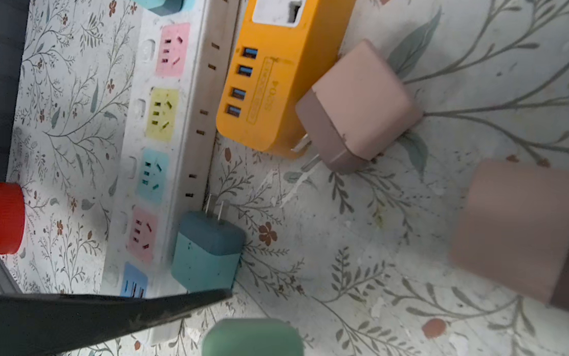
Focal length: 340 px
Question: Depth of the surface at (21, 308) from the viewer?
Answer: 8.9 centimeters

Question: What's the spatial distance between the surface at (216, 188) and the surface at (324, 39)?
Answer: 11.9 centimeters

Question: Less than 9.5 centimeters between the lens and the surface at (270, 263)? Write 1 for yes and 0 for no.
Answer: 0

